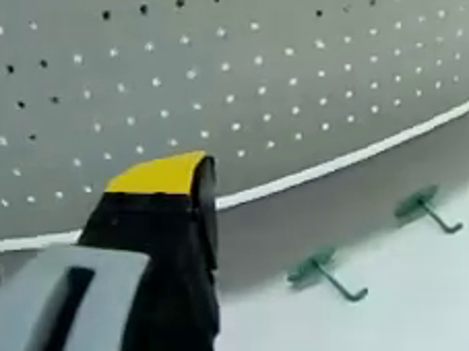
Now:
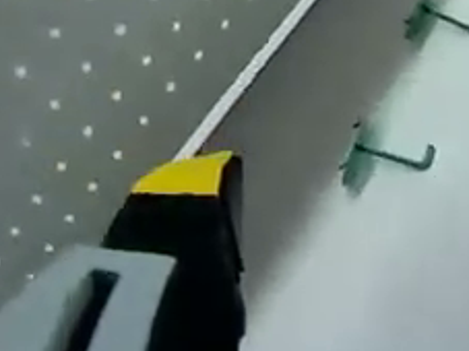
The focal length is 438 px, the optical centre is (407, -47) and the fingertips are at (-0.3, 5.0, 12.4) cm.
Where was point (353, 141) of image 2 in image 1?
[309, 257]
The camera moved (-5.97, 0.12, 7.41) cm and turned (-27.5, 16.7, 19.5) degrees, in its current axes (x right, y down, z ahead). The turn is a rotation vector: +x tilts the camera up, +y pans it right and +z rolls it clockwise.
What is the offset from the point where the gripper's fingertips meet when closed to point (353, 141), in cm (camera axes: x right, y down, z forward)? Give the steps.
Match in image 1: (309, 257)
Lens distortion: too large to triangulate
Depth by eye ~ 21.6 cm
Right of the camera ~ -2.9 cm
Down from the camera ~ 10.0 cm
From the fingertips = (right, down, depth) - fingertips = (-2.9, 10.0, 21.6) - (-0.3, 5.0, 12.4) = (-2.6, 5.0, 9.2) cm
Between the fingers? no
